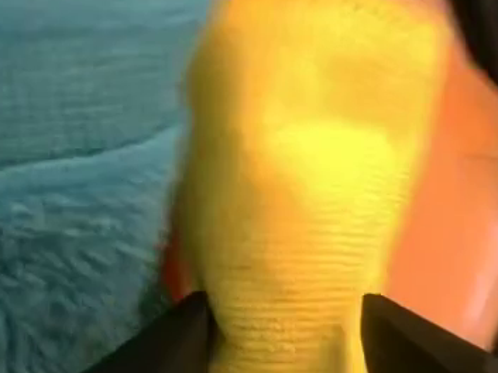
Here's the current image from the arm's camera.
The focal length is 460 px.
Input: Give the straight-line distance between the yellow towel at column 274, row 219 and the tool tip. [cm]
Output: 2 cm
